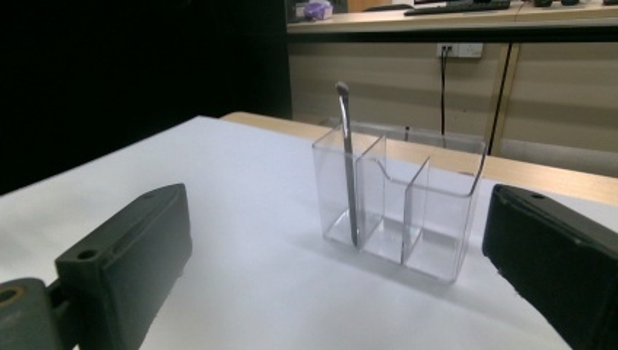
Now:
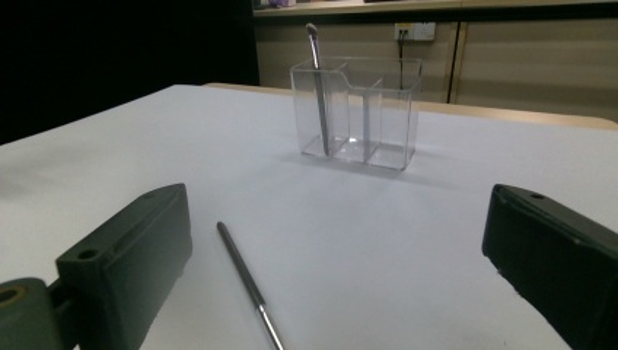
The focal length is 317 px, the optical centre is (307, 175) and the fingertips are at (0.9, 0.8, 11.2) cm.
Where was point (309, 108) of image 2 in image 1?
[335, 179]
